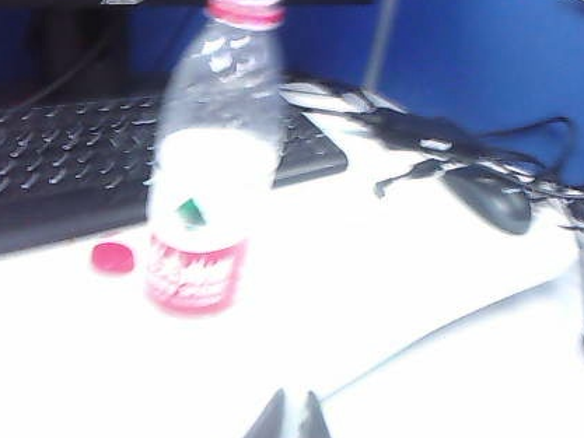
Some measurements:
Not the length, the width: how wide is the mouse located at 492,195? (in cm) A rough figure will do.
4 centimetres

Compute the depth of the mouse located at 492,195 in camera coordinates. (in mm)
597 millimetres

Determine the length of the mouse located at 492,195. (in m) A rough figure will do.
0.09 metres

